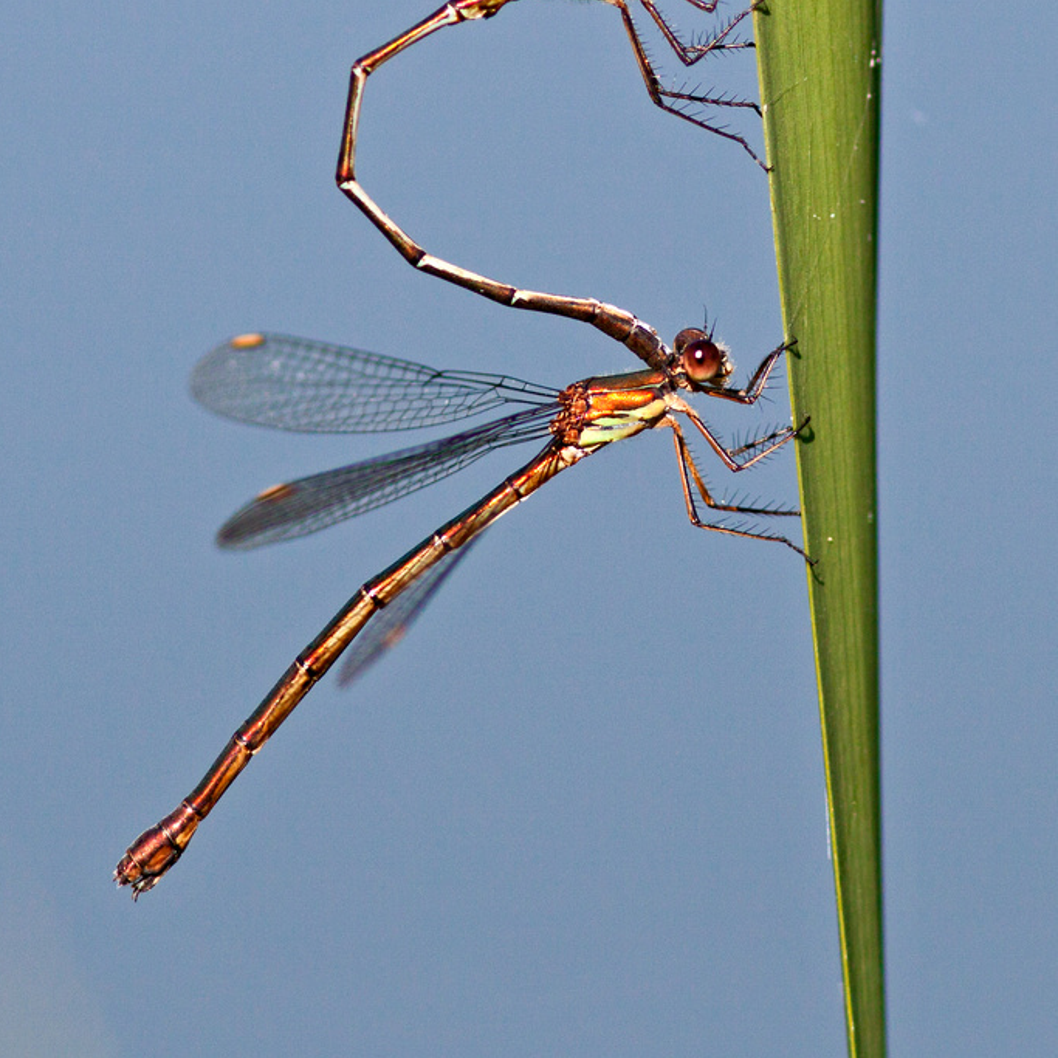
- distance from the damselfly seen at [391, 476] to point [432, 397]: 0.5 centimeters.
- distance from point [824, 39] to point [366, 634]: 4.6 centimeters.
- lens-to-damselfly seen at [391, 476] distance: 9.8 centimeters.
- depth difference (point [432, 397] farther than point [862, 612]): 3.1 centimeters.
- point [366, 634] depth estimate: 9.8 centimeters.
